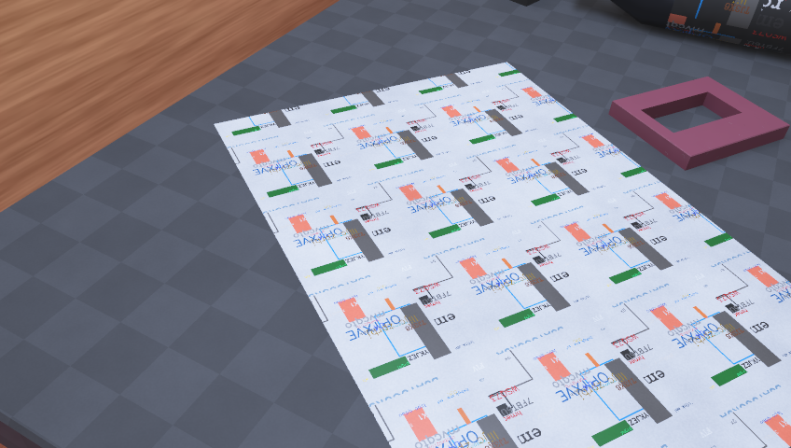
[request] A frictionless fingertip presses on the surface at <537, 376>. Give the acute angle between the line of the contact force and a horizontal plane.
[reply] about 90 deg
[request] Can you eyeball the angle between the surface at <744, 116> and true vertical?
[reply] about 89 deg
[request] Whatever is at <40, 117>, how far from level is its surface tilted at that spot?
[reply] about 90 deg
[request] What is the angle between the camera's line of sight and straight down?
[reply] about 49 deg
